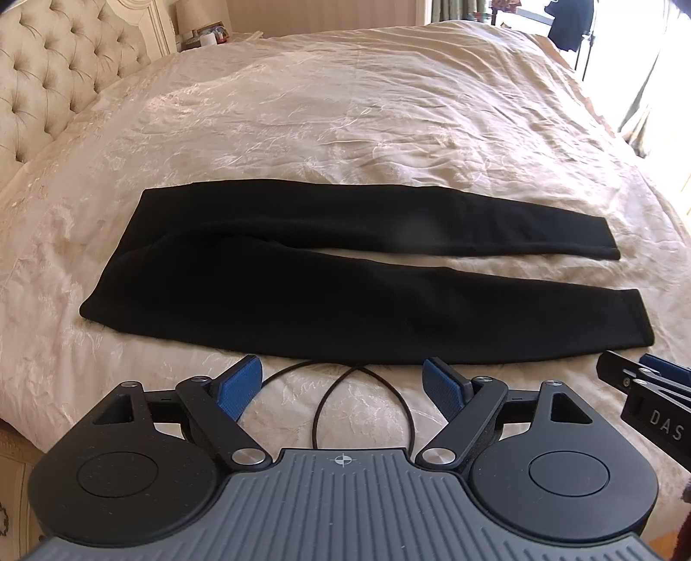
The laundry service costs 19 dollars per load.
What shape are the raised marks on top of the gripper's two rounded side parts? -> They are oval.
Could you estimate how far the bedspread at <346, 108> is from the camera, in inches? -> Roughly 22.9 inches
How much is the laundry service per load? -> The laundry service costs 19 dollars per load.
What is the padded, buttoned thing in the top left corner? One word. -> Headboard
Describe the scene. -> A pair of black trousers lies on a bed with a pale, wrinkled cover, with a tufted headboard at the upper left. A dark grey gripper with blue pads is in the foreground, with a black cable looping behind it. Bright light comes in at the upper right.
